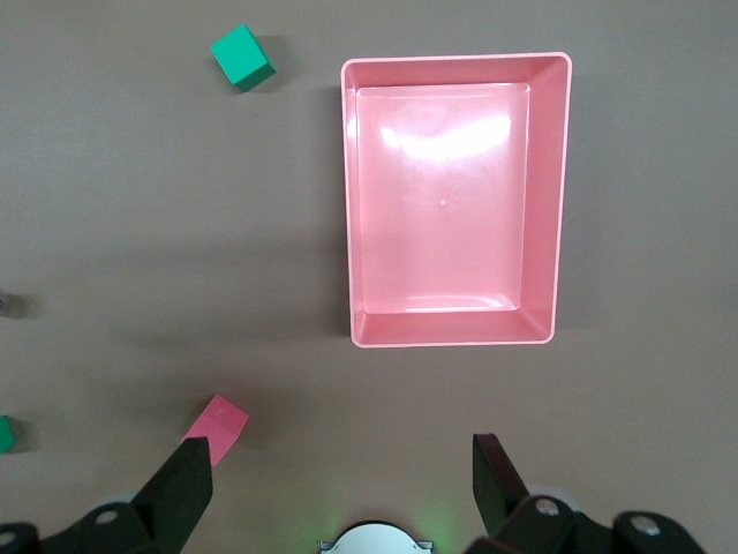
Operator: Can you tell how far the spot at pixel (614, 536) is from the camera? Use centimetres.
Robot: 9.9 centimetres, roughly.
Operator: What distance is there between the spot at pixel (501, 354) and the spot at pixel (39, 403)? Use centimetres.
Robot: ~69.7 centimetres
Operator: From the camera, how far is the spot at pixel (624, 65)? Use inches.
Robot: Depth: 21.5 inches.
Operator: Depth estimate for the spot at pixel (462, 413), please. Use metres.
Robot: It's roughly 0.665 metres from the lens.
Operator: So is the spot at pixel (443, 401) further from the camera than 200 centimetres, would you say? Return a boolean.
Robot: false
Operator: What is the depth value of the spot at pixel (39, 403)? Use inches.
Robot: About 26.5 inches.
